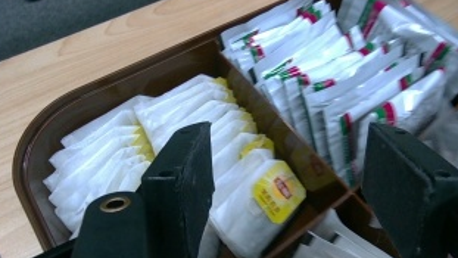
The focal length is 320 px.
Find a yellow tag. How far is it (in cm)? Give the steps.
Position in the image: (279, 190)
Opposite edges: (262, 176), (295, 208)
Apparent span = √((295 - 262)² + (208 - 176)²) = 46 px
Physical span ≈ 2.8 cm
Depth = focal length × physical span / apparent span = 320 × 2.8 / 46 = 19.5 cm
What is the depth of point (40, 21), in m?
1.18
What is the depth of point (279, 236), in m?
0.19
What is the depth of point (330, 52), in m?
0.21
